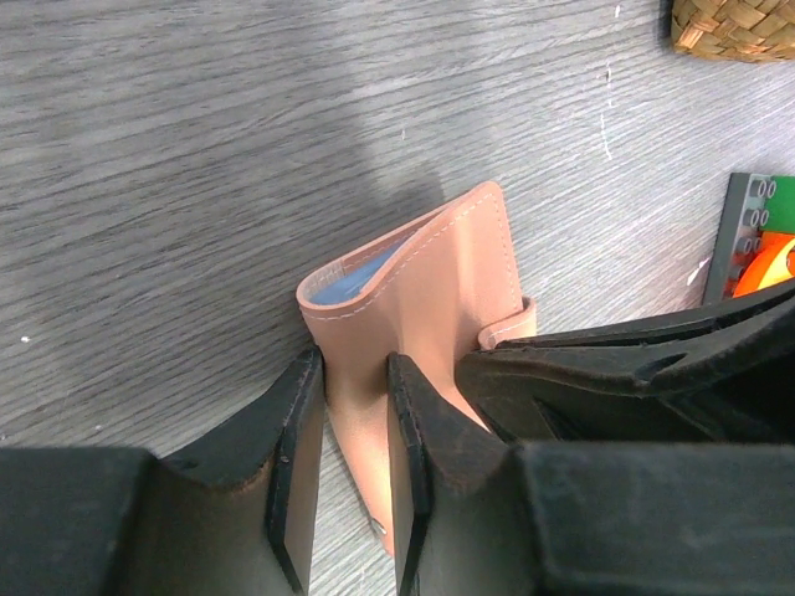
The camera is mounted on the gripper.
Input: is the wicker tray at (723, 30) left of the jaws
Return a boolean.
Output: false
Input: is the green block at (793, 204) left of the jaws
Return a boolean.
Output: false
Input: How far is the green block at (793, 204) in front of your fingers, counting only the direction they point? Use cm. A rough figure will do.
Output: 15 cm
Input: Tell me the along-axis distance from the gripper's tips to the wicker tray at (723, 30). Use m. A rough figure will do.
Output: 0.13 m
